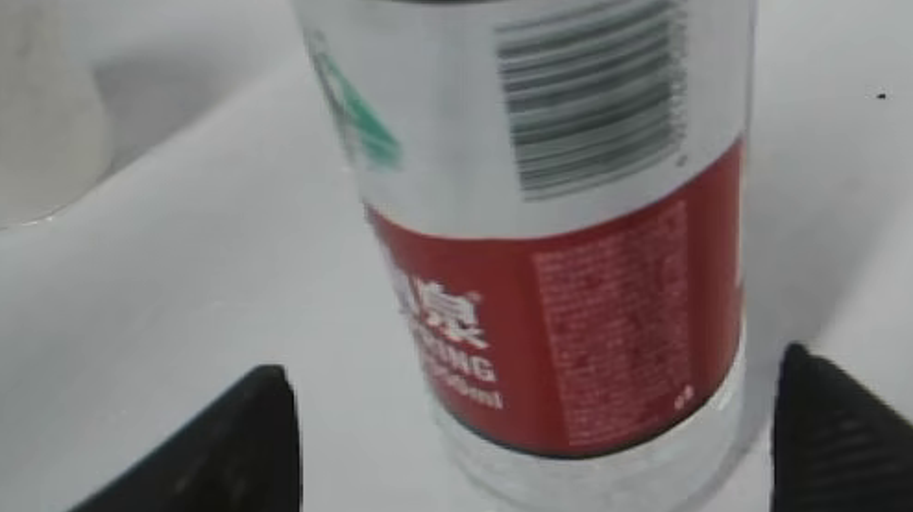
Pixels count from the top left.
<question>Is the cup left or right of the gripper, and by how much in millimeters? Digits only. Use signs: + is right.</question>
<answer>-137</answer>
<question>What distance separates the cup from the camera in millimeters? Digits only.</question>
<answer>252</answer>
